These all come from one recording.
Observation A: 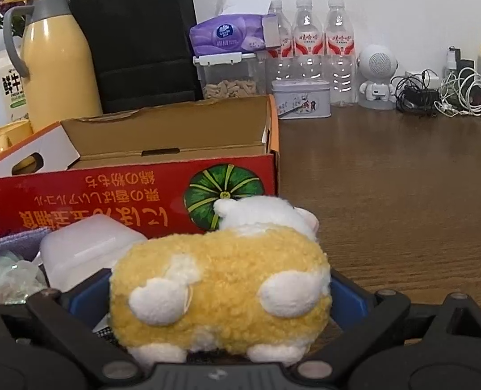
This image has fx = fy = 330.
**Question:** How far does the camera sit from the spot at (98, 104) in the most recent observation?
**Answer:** 55.6cm

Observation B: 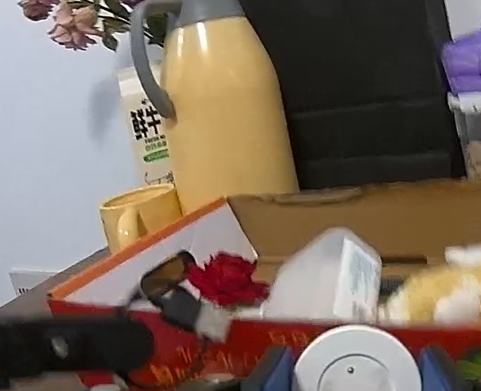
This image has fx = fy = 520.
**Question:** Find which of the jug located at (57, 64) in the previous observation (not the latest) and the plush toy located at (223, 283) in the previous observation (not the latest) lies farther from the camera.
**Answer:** The jug

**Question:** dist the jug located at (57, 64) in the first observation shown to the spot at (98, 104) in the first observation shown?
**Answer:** 11.4cm

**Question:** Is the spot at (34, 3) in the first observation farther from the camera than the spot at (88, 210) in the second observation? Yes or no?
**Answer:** No

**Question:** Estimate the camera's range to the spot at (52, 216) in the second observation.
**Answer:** 119.7cm

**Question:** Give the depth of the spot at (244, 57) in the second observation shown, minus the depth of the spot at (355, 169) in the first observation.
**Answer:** 18.6cm

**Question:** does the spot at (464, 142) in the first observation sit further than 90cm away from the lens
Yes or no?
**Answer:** No

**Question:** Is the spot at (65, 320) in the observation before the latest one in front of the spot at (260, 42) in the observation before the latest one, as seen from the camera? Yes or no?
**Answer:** Yes

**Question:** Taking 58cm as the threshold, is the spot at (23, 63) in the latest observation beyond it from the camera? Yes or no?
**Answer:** Yes

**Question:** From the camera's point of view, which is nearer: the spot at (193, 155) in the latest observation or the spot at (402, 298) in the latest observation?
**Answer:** The spot at (402, 298) in the latest observation

